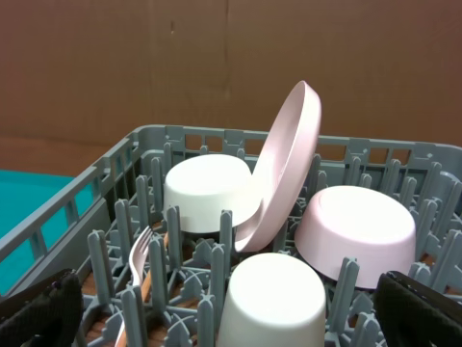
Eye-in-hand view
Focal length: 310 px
the white fork at (139, 252) approach depth from the jaw tips: 0.163 m
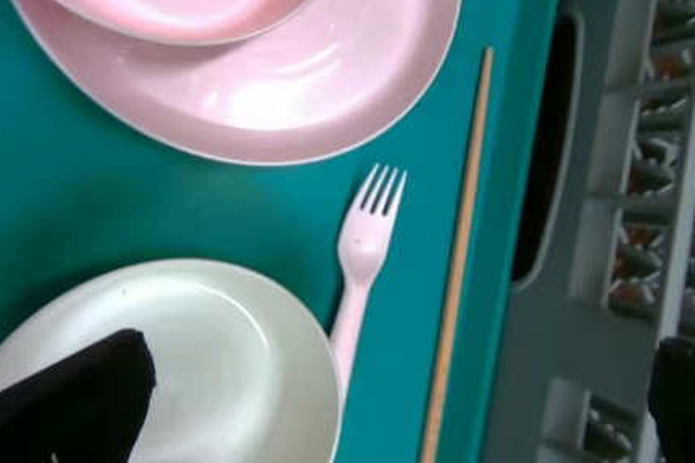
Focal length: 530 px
the pink plate at (278, 99) approach depth from the jaw tips: 0.148 m
